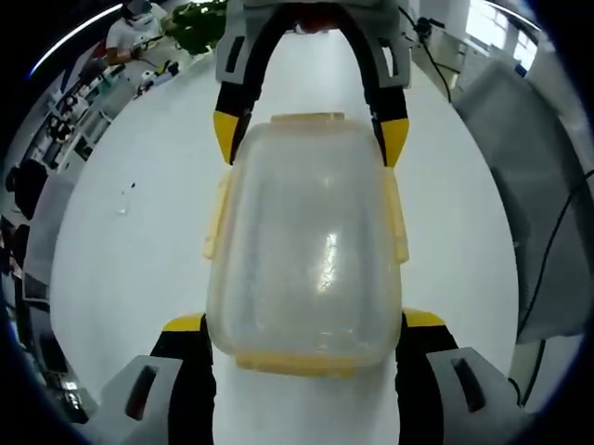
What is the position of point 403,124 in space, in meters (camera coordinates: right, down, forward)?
(0.069, -0.067, 0.109)

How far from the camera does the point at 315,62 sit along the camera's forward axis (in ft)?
1.120

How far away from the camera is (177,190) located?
22.6 centimetres

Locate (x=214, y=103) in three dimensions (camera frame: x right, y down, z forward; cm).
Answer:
(-17.1, -23.5, 30.6)

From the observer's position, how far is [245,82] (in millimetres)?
101

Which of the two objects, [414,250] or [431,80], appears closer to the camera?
[414,250]

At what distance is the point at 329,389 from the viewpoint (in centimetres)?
12.5

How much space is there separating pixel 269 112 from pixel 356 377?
1.142 feet

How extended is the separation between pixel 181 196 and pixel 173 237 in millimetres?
58

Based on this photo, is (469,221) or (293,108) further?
(293,108)

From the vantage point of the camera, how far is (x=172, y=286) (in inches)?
6.89

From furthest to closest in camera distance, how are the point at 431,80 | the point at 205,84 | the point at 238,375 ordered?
the point at 205,84
the point at 431,80
the point at 238,375

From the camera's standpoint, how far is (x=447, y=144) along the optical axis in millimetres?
215

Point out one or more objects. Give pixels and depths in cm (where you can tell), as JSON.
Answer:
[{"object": "clear plastic container", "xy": [307, 241]}, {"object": "white table", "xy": [139, 259], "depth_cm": 19.3}]

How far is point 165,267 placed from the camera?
0.185m

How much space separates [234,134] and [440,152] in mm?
256

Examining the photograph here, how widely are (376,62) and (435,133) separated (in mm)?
214

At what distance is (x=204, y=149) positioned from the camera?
25.0cm
